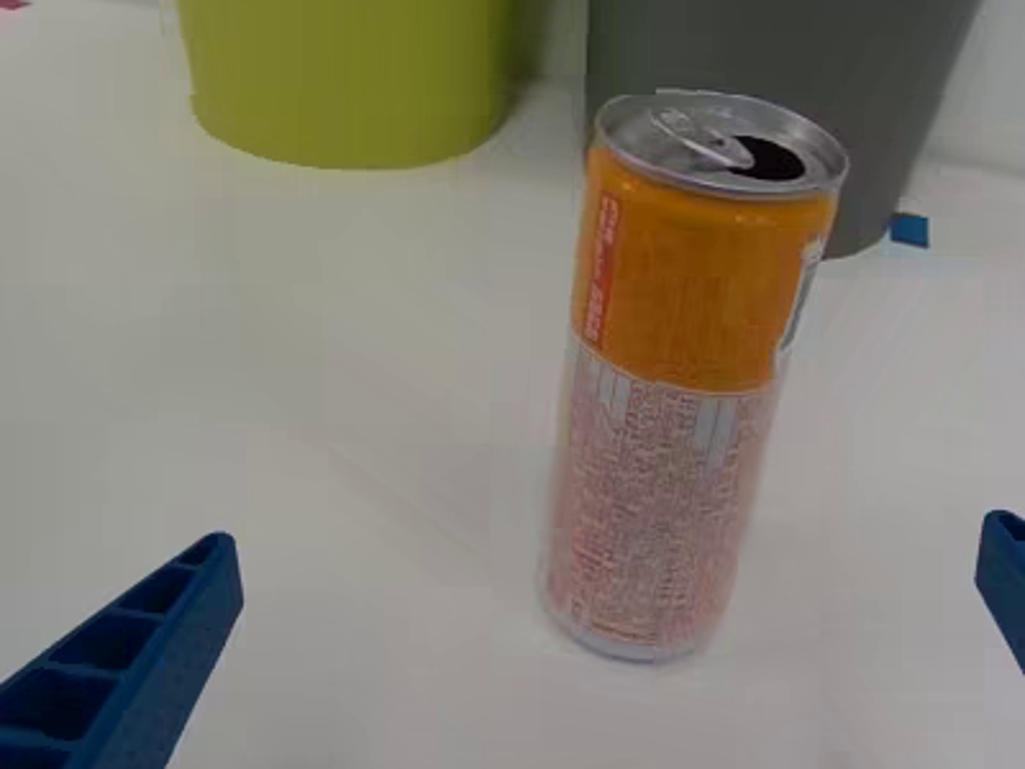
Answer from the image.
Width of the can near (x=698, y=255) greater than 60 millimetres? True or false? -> false
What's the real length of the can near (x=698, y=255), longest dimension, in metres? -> 0.137 metres
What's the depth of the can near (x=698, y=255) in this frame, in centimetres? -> 19.1 centimetres
